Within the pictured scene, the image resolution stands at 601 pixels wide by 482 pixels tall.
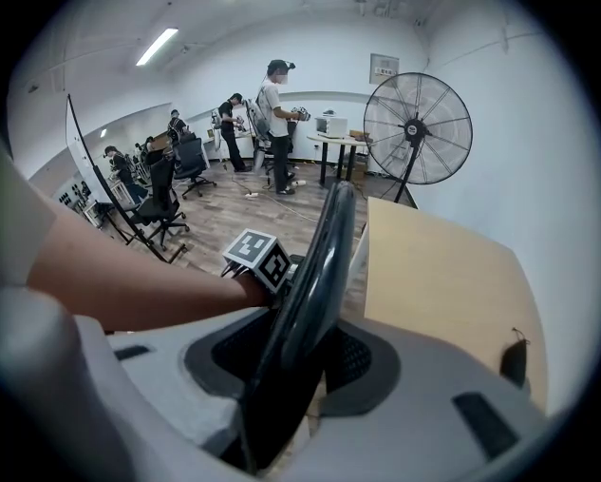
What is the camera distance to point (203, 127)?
9.671 ft

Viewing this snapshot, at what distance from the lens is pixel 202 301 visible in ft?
0.499

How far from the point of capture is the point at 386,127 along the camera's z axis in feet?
2.756

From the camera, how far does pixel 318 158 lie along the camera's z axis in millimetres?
3002

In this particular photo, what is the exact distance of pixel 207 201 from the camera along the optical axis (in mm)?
2083

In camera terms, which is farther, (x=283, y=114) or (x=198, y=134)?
(x=198, y=134)

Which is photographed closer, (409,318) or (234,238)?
(409,318)

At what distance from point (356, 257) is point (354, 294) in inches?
19.26

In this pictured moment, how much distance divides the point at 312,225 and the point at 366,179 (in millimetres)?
1845

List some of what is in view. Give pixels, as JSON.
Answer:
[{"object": "white wall", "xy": [491, 112]}, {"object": "big fan", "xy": [418, 128]}, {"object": "long lamp", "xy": [156, 45]}]

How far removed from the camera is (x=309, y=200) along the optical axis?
201.4 centimetres

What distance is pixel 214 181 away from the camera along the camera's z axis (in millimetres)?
2651

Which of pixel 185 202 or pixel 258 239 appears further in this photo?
pixel 185 202

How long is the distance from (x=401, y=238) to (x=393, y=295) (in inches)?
8.59

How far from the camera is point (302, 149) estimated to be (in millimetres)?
2964

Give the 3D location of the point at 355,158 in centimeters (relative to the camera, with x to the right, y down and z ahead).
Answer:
(108.9, -161.3, 249.7)

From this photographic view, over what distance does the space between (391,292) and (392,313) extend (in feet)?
0.172

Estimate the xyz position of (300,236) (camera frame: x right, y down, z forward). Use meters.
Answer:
(-0.001, -0.050, 1.514)
